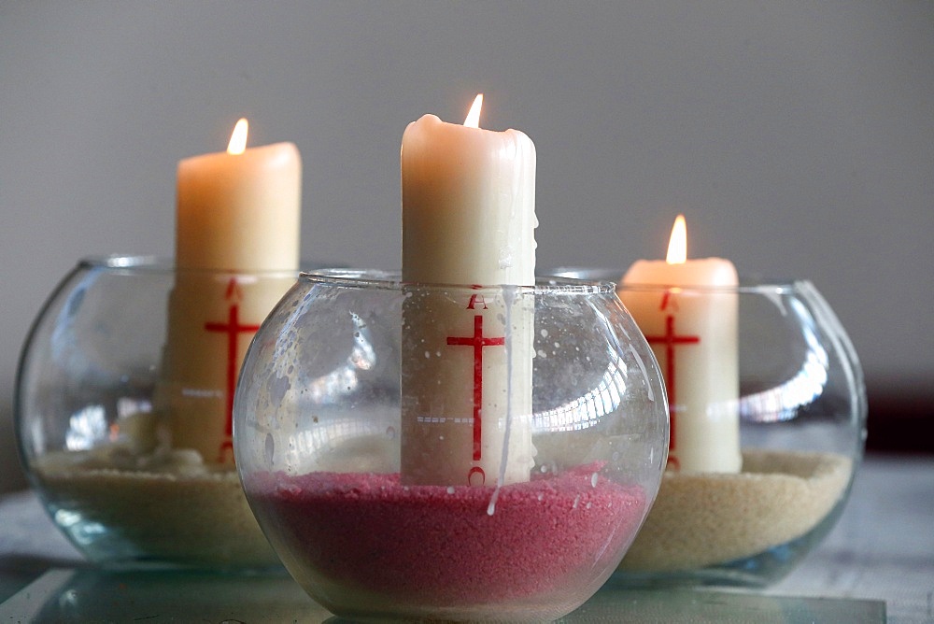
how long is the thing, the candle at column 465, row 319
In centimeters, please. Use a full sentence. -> The physical length of the candle at column 465, row 319 comes to roughly 18.0 cm.
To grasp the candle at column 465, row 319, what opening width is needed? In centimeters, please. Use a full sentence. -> Edge to edge, the candle at column 465, row 319 spans 5.9 cm.
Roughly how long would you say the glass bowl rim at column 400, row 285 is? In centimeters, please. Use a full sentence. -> Measured along its longest side, the glass bowl rim at column 400, row 285 is about 15.3 cm.
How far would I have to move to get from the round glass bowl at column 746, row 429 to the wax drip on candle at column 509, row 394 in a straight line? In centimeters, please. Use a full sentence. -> The direct distance between the round glass bowl at column 746, row 429 and the wax drip on candle at column 509, row 394 works out to 26.3 cm.
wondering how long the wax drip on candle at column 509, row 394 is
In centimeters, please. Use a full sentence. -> Along its longest axis, the wax drip on candle at column 509, row 394 measures 10.7 cm.
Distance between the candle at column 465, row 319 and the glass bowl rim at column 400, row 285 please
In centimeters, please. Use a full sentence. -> The direct distance between the candle at column 465, row 319 and the glass bowl rim at column 400, row 285 works out to 3.4 cm.
